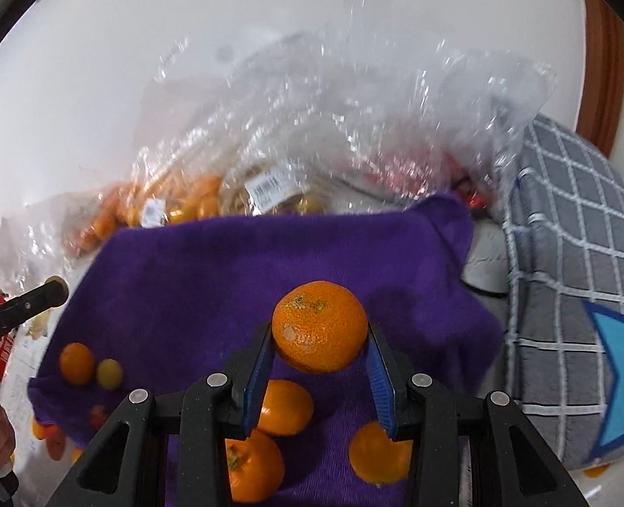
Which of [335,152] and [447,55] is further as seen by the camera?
[335,152]

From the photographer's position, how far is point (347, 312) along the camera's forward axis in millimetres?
108

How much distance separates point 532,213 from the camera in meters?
0.138

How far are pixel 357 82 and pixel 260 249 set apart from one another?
167 millimetres

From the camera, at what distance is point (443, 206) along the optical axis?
0.181m

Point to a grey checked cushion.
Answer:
(575, 243)

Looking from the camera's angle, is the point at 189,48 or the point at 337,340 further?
the point at 189,48

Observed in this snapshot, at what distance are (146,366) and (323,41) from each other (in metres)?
0.325

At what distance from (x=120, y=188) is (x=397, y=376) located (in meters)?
0.448

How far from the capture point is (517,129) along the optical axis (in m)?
0.132

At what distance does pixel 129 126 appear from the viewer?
0.298 m

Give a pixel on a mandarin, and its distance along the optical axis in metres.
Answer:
(318, 333), 0.101 metres

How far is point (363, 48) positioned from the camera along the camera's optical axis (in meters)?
0.167

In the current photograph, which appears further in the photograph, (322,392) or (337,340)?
(322,392)

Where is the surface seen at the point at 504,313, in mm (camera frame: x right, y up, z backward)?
(136, -42, -151)

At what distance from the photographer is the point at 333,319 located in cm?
10.4

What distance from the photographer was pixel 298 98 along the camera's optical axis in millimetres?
233

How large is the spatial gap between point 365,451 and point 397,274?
0.114 metres

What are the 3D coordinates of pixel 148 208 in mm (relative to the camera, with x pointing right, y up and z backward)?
(-204, 57, -287)
